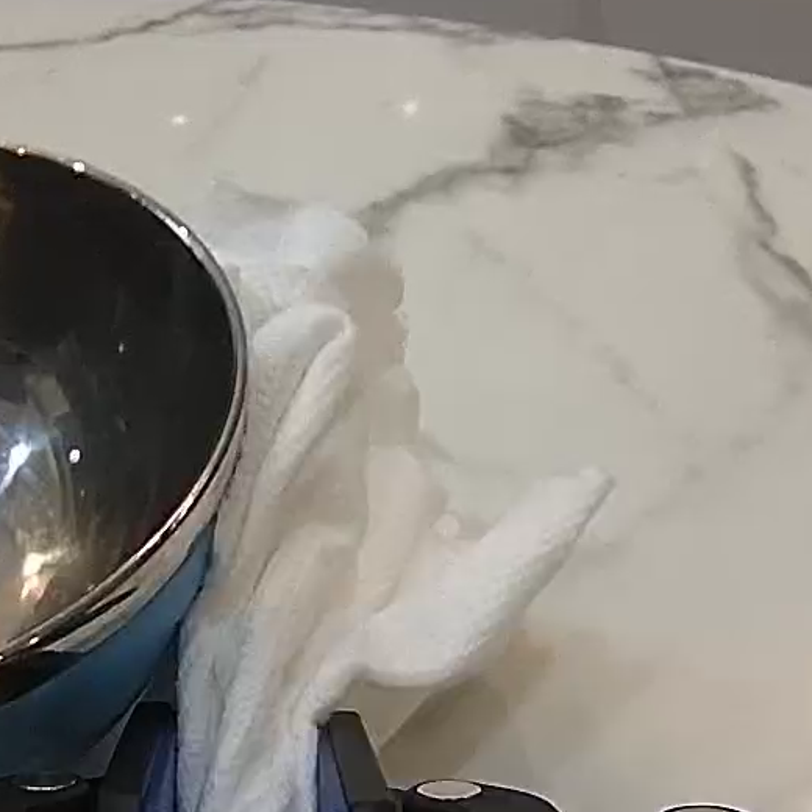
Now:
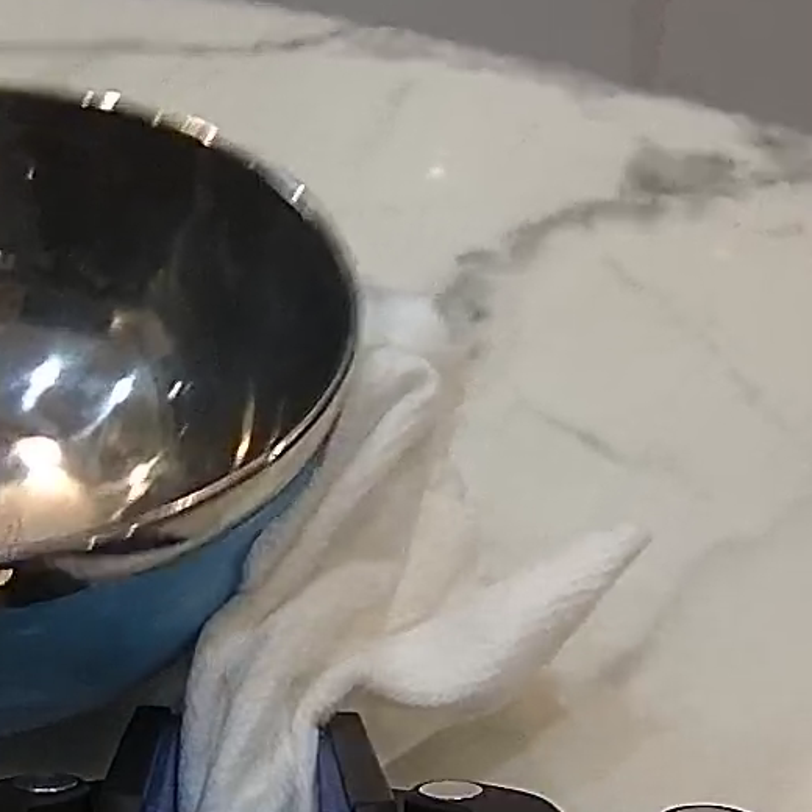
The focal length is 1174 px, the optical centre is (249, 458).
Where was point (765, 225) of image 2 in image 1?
[655, 171]
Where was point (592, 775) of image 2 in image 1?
out of view
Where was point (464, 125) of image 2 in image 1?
[323, 95]
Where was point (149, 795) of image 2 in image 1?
on the gripper
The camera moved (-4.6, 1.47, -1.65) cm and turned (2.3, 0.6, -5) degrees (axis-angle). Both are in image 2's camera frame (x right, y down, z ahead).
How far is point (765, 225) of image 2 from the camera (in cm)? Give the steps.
Match in image 1: (655, 171)
Lens distortion: too large to triangulate
Estimated depth ≈ 37.6 cm
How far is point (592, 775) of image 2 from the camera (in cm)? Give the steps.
Match in image 1: out of view, so can't triangulate
Estimated depth ≈ 19.7 cm
